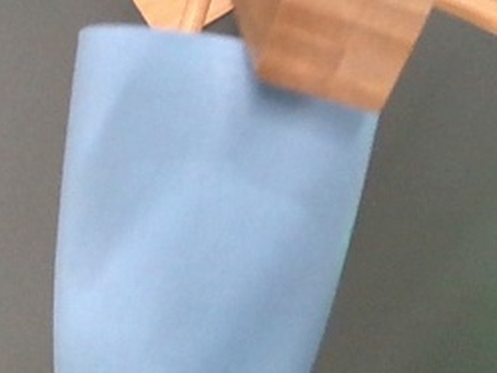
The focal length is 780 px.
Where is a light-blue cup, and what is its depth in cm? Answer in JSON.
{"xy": [210, 182], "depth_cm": 15.8}
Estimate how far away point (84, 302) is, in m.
0.177
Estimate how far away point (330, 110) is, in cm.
15.7
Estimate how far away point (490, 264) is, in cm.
56.6
